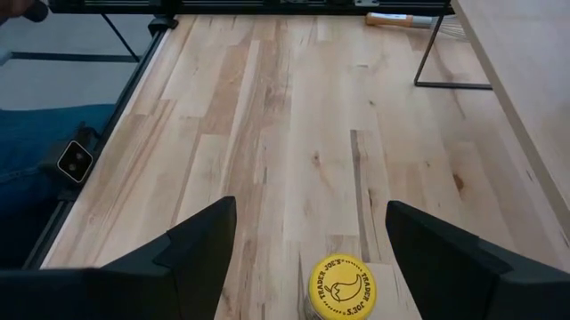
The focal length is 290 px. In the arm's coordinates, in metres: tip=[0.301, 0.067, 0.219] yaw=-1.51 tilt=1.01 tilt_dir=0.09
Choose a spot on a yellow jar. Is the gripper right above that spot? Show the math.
Yellow jar: at (341, 299)
Where the gripper would land: (309, 291)
Error right in the picture ≈ 0.022 m
Error up in the picture ≈ -0.005 m
Picture right, in the arm's axes = (cos(yaw), sin(yaw)) = (cos(-1.51), sin(-1.51)) = (0.061, -0.998)
Picture up, in the arm's axes = (-sin(yaw), cos(yaw)) = (0.998, 0.061)
Move = error right × picture right + error up × picture up = 0.022 × (0.061, -0.998) + (-0.005) × (0.998, 0.061) = (-0.004, -0.022) m
Goal = tip + move = (0.301, 0.067) + (-0.004, -0.022) = (0.297, 0.045) m
Distance to move = √((-0.004)² + (-0.022)²) = 0.022 m
Lined up (within 0.02 m)? 0.022 ≥ 0.02, so no
